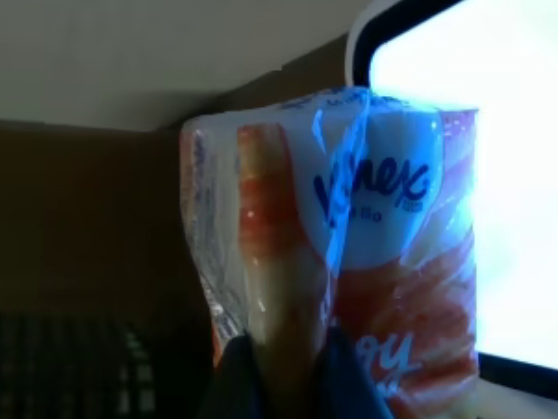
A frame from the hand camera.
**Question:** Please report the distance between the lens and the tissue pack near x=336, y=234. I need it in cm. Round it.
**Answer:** 9 cm

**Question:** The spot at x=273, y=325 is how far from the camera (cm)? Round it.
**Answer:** 9 cm

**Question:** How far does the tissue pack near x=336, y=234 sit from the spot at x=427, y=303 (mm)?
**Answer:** 24 mm

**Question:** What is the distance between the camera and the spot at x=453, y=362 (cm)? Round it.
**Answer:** 11 cm

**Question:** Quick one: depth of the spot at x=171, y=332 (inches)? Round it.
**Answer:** 24 in

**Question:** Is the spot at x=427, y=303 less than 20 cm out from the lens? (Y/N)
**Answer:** Y

